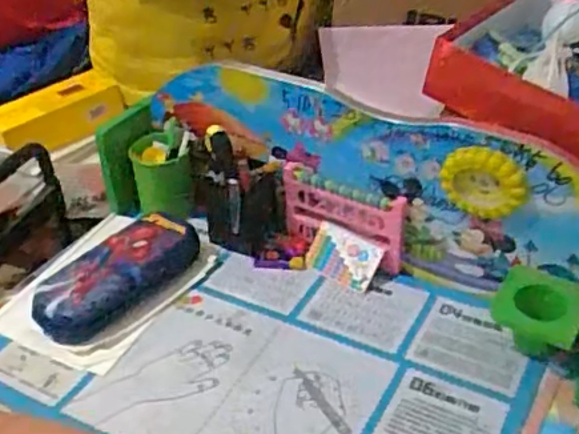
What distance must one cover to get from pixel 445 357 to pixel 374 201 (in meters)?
0.20

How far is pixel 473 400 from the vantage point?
806 mm

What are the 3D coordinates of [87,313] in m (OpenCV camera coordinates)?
(-0.237, 0.113, 0.889)

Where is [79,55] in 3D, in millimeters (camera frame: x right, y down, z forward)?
(-385, -296, 1390)

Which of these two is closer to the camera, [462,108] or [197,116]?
[462,108]

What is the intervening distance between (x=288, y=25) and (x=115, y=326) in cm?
58.6

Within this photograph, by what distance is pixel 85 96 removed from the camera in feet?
4.08

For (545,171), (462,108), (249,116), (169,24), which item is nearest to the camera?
(545,171)

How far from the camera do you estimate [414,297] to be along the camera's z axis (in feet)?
3.09

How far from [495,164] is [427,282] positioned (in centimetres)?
20.2

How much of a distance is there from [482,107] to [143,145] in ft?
1.54

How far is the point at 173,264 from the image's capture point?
3.117 feet

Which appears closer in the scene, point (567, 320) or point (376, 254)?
point (567, 320)

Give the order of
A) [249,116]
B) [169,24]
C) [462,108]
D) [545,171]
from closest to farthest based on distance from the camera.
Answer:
1. [545,171]
2. [462,108]
3. [249,116]
4. [169,24]

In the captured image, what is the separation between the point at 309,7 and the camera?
1.22 meters

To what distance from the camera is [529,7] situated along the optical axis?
1.02 m

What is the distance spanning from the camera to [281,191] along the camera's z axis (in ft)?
3.23

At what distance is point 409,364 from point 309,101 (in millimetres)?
326

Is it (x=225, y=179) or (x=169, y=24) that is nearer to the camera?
(x=225, y=179)

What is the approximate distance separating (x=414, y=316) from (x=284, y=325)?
158mm

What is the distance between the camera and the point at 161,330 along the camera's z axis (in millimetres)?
910

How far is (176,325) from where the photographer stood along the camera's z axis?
915 millimetres

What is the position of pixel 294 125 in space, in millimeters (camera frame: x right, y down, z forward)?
(7, -113, 942)
